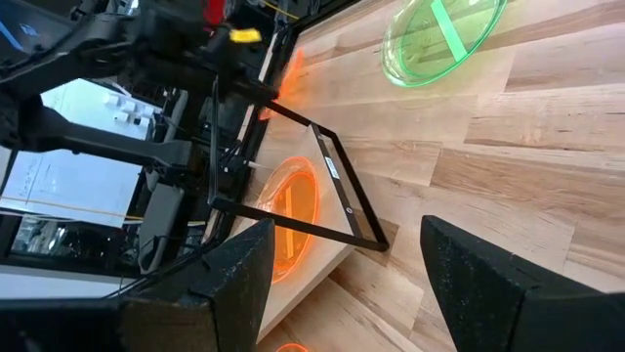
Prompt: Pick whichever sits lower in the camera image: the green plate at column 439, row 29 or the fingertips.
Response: The fingertips

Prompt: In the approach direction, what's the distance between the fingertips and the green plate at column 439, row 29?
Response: 28.6 centimeters

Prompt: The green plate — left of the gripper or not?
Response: No

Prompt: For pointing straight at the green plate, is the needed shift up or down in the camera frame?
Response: Up

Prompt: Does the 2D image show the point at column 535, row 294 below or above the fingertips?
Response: Below

